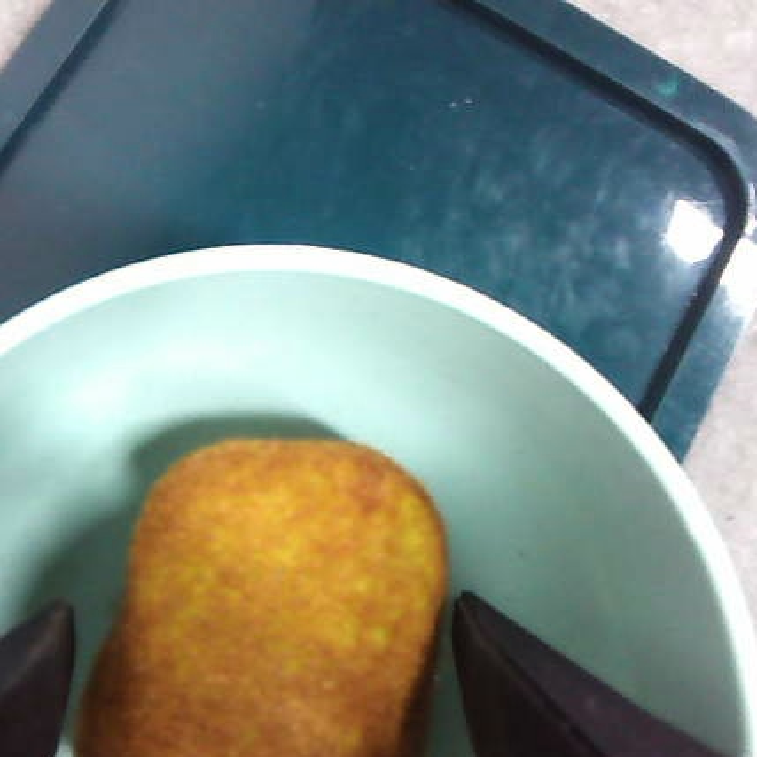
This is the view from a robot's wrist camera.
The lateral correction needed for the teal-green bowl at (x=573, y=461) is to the right.
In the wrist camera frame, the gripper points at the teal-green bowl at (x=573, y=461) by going up.
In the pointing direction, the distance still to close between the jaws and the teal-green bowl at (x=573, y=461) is 6 millimeters.
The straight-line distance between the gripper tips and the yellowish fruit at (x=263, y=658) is 11 millimeters.
